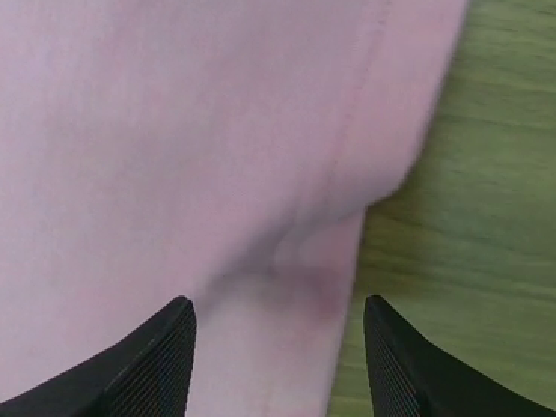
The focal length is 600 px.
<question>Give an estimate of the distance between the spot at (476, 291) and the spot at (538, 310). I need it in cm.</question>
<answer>2.0 cm</answer>
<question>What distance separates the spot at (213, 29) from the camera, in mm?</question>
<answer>154 mm</answer>
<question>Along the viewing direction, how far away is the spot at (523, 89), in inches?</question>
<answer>6.0 in</answer>
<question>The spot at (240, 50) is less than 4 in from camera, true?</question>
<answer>no</answer>
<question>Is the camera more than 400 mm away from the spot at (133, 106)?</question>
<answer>no</answer>
